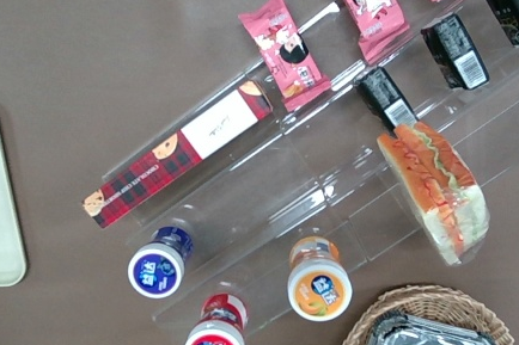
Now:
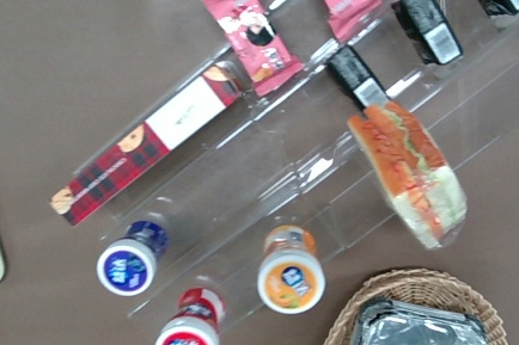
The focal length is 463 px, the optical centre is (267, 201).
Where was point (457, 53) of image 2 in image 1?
[484, 79]
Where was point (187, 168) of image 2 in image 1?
[212, 178]
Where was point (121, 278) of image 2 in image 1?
[150, 281]
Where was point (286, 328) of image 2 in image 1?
[300, 339]
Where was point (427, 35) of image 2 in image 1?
[456, 61]
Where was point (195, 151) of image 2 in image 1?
[223, 161]
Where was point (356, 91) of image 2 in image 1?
[387, 111]
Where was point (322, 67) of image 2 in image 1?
[351, 86]
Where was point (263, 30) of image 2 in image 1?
[296, 49]
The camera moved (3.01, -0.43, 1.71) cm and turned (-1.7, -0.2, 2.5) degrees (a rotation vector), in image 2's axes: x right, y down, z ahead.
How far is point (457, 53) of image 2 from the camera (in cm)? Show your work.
Same point in image 1: (484, 79)
Lens distortion: small
Without the rotation = (484, 79) rotated by (1.7, 0.2, -2.5) degrees = (482, 54)
Parallax in x = 482 - 457 = 25 px
Pixels from centre = 482 - 267 = 215 px
Depth = (focal length · move right - pixels from centre · move ahead) / parallax = (463 · 3.01 - 215 · 1.71) / 25 = (1393.63 - 367.65) / 25 = 1025.98 / 25 = 41.0 cm
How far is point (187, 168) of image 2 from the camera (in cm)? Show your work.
Same point in image 1: (212, 178)
Lens distortion: small
Without the rotation = (212, 178) rotated by (1.7, 0.2, -2.5) degrees = (212, 167)
Parallax in x = 212 - 187 = 25 px
Pixels from centre = 212 - 267 = -55 px
Depth = (focal length · move right - pixels from centre · move ahead) / parallax = (463 · 3.01 - (-55) · 1.71) / 25 = (1393.63 - (-94.05)) / 25 = 1487.68 / 25 = 59.5 cm
